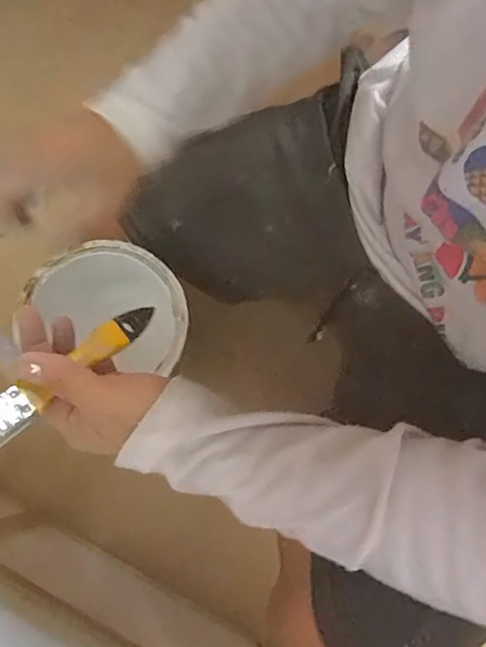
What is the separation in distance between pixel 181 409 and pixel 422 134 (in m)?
0.217

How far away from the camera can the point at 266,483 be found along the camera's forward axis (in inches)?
10.52

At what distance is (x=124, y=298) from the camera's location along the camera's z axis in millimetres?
584

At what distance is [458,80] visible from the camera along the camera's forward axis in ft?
0.892

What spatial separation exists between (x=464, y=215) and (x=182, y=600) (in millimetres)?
515

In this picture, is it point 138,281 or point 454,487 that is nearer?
point 454,487

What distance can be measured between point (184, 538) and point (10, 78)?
0.729m

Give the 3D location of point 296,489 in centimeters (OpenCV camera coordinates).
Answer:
(2.8, 9.1, 26.9)

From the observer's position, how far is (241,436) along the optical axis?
0.896 feet

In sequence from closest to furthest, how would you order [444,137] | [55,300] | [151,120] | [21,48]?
[444,137] → [151,120] → [55,300] → [21,48]

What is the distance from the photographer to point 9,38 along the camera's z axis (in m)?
0.756

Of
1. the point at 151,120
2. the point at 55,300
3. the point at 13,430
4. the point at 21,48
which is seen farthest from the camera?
the point at 21,48

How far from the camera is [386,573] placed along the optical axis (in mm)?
281

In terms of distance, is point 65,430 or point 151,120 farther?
point 151,120

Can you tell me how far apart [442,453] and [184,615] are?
1.365 feet

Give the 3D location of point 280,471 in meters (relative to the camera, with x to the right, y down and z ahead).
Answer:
(0.019, 0.081, 0.269)

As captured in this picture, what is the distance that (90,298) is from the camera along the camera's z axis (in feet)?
1.877

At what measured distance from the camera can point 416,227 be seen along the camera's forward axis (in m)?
0.365

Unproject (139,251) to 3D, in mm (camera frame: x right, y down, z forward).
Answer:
(-103, -68, 480)

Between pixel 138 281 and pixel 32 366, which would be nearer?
pixel 32 366

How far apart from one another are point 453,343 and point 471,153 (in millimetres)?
141

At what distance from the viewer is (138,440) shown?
24.9cm

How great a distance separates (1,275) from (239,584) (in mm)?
518
